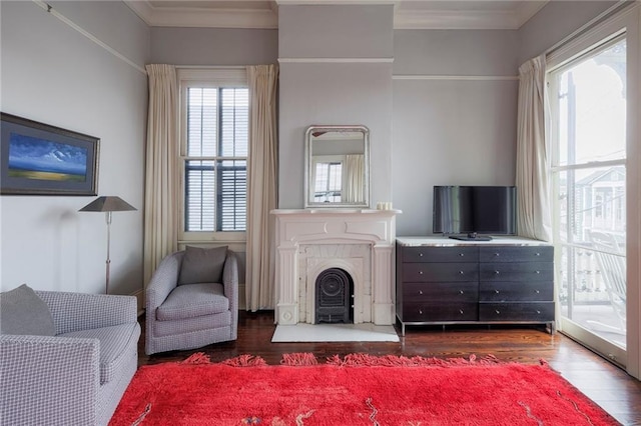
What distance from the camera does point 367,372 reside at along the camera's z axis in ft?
7.59

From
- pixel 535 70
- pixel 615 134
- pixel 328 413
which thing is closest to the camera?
pixel 328 413

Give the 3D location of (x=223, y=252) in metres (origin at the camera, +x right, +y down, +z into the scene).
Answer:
(-1.09, 0.45, 3.34)

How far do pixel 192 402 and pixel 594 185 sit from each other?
3826mm

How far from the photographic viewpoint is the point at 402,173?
3695 millimetres

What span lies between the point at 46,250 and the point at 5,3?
179cm

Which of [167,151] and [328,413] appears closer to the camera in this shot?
[328,413]

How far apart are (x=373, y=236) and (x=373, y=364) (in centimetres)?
127

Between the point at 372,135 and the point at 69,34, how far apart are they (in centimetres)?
291

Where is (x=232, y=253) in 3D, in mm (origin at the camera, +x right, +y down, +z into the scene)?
(-978, 453, 3309)

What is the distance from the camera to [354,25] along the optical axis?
3.24 metres

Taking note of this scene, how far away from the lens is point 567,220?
10.1 ft

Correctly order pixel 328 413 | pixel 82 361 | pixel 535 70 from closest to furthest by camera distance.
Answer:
pixel 82 361 < pixel 328 413 < pixel 535 70

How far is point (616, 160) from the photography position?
8.34ft

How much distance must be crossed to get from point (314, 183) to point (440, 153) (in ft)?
5.41

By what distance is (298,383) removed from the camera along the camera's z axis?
85.4 inches

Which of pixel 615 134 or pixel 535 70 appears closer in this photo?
pixel 615 134

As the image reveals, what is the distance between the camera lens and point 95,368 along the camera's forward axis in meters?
1.51

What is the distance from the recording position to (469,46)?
143 inches

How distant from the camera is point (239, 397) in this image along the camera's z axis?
2018 mm

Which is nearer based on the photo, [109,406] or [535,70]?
[109,406]

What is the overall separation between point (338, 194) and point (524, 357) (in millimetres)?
2272

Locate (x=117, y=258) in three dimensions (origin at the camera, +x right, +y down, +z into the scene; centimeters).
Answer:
(-219, 49, 320)
